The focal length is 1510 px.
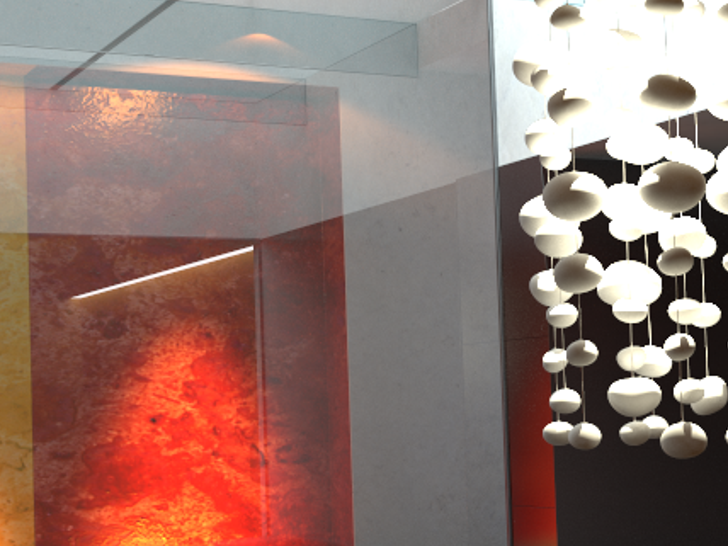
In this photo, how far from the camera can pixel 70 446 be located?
300 inches

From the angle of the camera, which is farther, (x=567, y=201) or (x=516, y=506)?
(x=516, y=506)

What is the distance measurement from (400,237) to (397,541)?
172cm

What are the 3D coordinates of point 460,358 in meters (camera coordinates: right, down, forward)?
(0.56, 0.49, 8.73)

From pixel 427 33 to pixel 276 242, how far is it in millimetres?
1600

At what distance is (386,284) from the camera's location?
856cm

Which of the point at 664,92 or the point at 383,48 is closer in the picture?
the point at 664,92

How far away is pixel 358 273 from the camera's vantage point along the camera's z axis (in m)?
8.48

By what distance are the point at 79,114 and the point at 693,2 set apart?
452cm

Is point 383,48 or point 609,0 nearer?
point 609,0

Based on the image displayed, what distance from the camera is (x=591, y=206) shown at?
3.50 metres

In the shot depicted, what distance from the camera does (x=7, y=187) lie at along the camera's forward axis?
7.61 m

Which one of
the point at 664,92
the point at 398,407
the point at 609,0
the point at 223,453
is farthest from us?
the point at 398,407

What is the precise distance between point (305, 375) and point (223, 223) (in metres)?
0.94

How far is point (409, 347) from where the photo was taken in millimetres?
8588

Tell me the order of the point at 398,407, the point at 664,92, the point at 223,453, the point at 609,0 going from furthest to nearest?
the point at 398,407
the point at 223,453
the point at 609,0
the point at 664,92

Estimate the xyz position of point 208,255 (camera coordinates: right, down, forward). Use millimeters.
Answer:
(-835, -90, 8073)

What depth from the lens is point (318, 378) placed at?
8.30m

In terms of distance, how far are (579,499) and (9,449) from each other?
316cm

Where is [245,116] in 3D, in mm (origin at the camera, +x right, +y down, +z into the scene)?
(-646, -852, 8259)

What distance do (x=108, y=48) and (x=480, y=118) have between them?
7.52 feet

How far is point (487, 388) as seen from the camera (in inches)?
347

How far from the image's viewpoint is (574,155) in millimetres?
8566
